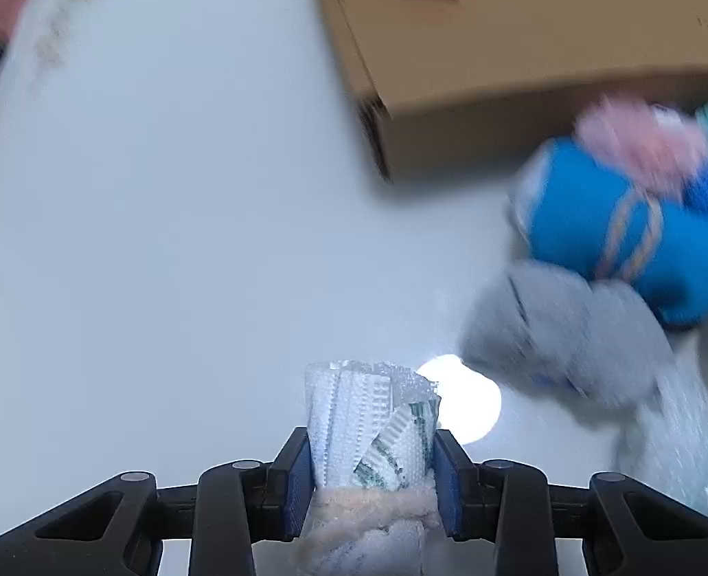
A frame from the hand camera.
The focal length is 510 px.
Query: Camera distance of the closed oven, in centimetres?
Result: not found
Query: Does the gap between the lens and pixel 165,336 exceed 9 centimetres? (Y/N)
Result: Y
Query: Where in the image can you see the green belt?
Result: green belt not visible
